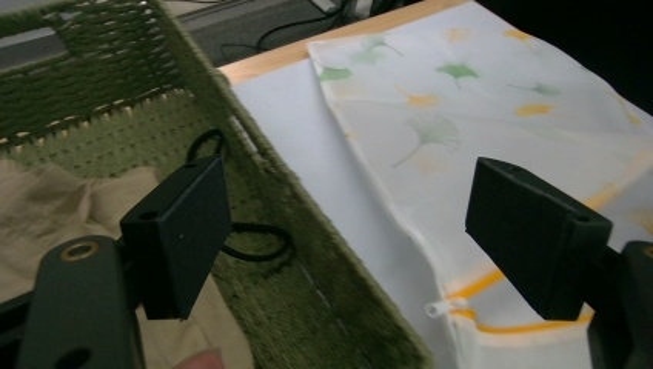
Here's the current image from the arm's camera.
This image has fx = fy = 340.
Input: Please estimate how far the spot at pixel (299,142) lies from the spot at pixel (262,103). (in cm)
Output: 7.3
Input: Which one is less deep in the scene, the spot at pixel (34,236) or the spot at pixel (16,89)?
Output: spot at pixel (34,236)
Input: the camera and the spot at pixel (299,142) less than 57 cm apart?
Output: yep
